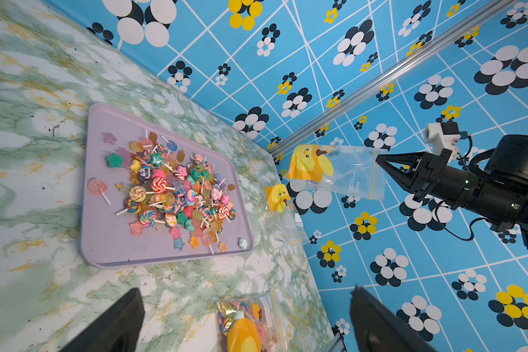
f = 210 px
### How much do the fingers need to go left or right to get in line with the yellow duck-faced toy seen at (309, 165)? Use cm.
15.5 cm right

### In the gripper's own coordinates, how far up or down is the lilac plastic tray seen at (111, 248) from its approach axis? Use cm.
13.0 cm down

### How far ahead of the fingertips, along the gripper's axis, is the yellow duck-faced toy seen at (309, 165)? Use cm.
39.1 cm

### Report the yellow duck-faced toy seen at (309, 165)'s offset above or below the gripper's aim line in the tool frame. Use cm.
10.9 cm down

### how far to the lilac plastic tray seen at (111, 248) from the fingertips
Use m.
0.279 m

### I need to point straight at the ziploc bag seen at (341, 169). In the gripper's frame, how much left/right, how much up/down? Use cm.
21.6 cm right, 10.6 cm down

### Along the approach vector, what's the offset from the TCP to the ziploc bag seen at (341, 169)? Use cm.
36.3 cm

